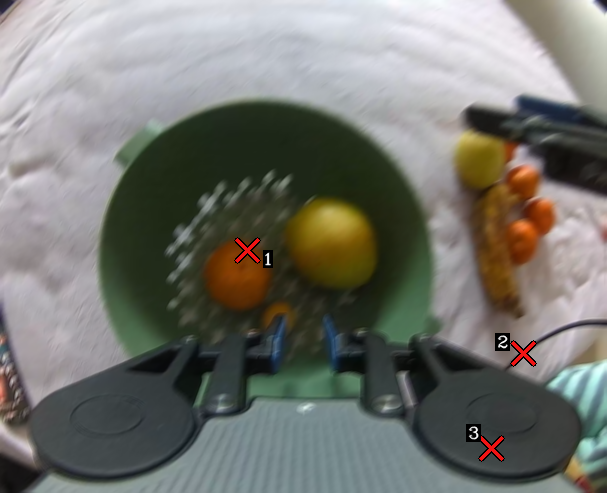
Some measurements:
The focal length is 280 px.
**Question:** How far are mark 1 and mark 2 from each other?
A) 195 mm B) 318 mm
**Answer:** B

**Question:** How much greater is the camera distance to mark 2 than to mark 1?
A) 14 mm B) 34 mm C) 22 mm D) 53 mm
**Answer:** D

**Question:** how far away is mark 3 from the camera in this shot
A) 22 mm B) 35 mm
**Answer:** B

